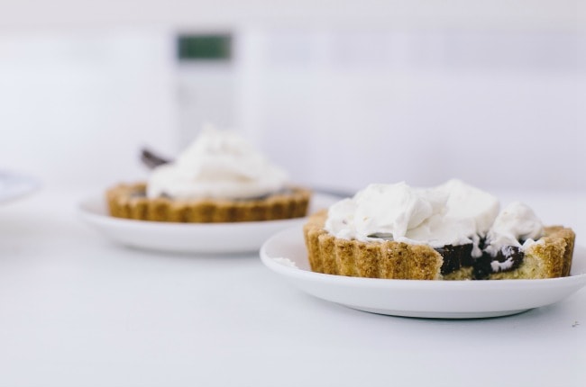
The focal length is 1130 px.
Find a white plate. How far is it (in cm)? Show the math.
Location: (188, 231)
Opposite edges: (80, 215), (338, 199)
Apparent size = √((338 - 80)² + (215 - 199)²) = 258 px
Physical size ≈ 13.8 cm
Depth = focal length × physical size / apparent size = 1130 × 13.8 / 258 = 60.4 cm
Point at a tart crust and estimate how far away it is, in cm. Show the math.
Location: (425, 256)
Opposite edges: (308, 253), (571, 261)
Apparent size = √((571 - 308)² + (261 - 253)²) = 263 px
Physical size ≈ 11.5 cm
Depth = focal length × physical size / apparent size = 1130 × 11.5 / 263 = 49.4 cm
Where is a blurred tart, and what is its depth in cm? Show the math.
Location: (212, 187)
Opposite edges: (107, 191), (307, 189)
Apparent size = √((307 - 107)² + (191 - 189)²) = 200 px
Physical size ≈ 11.6 cm
Depth = focal length × physical size / apparent size = 1130 × 11.6 / 200 = 65.5 cm
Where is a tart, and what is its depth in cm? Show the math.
Location: (438, 254)
Opposite edges: (306, 238), (573, 243)
Apparent size = √((573 - 306)² + (243 - 238)²) = 267 px
Physical size ≈ 11.8 cm
Depth = focal length × physical size / apparent size = 1130 × 11.8 / 267 = 49.9 cm
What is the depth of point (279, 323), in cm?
48.8
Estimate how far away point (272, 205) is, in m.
0.648
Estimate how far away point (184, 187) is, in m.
0.654
